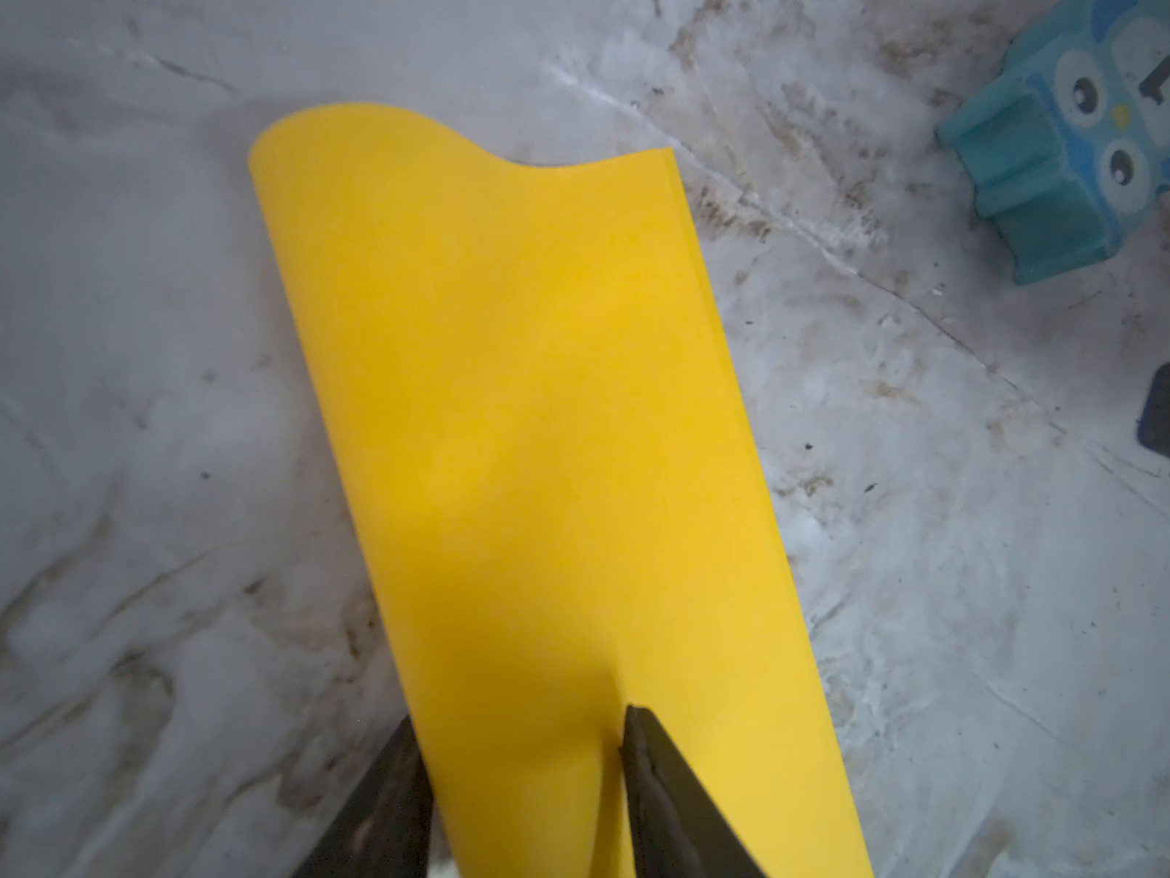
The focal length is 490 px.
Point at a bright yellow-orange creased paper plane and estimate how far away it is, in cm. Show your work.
Location: (499, 294)
Opposite edges: (365, 556), (754, 446)
Size in pixels = sqrt((754 - 365)^2 + (556 - 446)^2) = 404 px
True size ≈ 8.6 cm
Distance from the camera = focal length * true size / size in pixels = 490 * 8.6 / 404 = 10.4 cm
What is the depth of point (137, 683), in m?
0.086
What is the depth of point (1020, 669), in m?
0.134
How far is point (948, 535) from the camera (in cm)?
12.9
